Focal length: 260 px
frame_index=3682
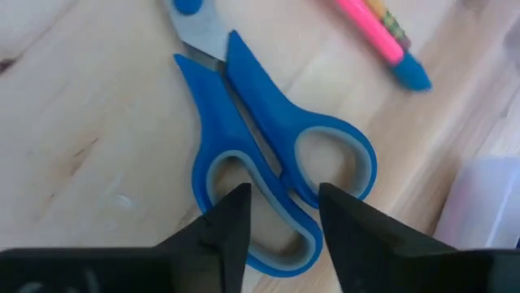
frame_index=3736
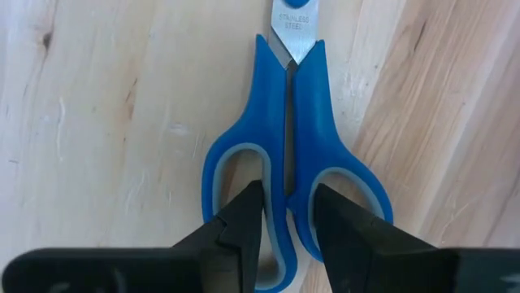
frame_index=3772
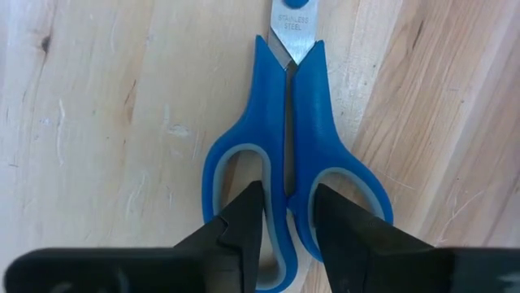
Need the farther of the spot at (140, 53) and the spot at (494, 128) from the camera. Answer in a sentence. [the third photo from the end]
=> The farther one is the spot at (494, 128).
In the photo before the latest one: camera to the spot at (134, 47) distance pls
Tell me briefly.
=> 3.4 inches, roughly.
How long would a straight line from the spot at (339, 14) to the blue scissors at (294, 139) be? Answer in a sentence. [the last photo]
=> I'd say 1.7 inches.
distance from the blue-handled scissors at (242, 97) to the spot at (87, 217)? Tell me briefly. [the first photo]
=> Just about 2.7 inches.
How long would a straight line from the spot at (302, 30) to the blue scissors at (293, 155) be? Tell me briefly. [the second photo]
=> roughly 1.7 inches
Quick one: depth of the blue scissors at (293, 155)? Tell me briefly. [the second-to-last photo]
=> About 3.9 inches from the camera.
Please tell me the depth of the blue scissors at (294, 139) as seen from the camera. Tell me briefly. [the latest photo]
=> Roughly 3.7 inches from the viewpoint.
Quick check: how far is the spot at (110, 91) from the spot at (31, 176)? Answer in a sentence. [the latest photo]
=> I'd say 1.7 inches.
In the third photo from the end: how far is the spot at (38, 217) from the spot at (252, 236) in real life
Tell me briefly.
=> Looks like 3.0 inches.
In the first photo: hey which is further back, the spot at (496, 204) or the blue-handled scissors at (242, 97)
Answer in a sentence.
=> The spot at (496, 204) is further.
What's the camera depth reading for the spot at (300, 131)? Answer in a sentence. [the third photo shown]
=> I'd estimate 3.6 inches.
